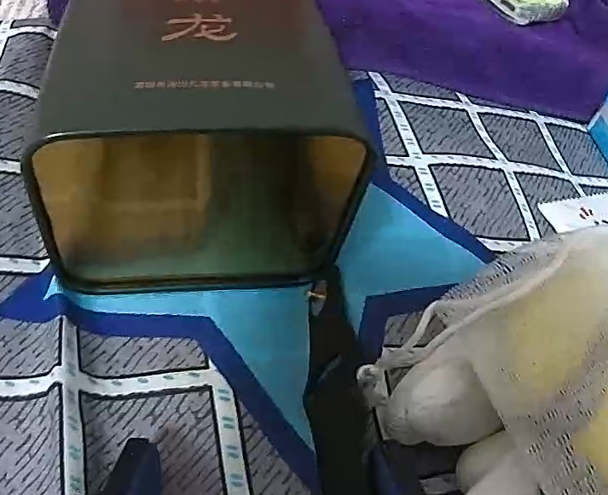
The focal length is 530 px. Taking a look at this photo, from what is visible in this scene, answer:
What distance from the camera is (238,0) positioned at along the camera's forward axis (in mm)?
138

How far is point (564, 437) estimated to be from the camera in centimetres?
10.0

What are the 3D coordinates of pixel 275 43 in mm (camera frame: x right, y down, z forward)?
(-7, -52, 127)

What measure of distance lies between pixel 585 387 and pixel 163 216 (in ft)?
0.360

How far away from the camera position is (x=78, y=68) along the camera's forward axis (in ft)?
0.361

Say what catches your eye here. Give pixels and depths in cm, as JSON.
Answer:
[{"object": "dark green tin", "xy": [199, 111], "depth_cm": 10.6}, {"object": "black strap", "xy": [344, 461], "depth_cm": 11.7}]

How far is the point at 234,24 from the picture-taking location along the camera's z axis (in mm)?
129

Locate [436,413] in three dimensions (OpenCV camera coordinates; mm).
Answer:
(32, 38, 116)

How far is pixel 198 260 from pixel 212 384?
1.34 inches

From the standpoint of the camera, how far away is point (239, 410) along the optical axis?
0.428 ft

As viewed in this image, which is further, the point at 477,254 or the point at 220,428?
the point at 477,254

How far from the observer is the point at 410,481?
9.4 cm

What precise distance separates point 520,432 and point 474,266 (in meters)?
0.082

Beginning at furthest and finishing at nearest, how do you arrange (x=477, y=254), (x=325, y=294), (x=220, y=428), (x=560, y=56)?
(x=560, y=56) > (x=477, y=254) > (x=325, y=294) > (x=220, y=428)

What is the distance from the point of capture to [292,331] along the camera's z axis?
14.9 centimetres

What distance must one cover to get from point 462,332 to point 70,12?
134 millimetres

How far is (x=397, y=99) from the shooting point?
0.729 ft

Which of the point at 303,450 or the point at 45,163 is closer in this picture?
the point at 45,163
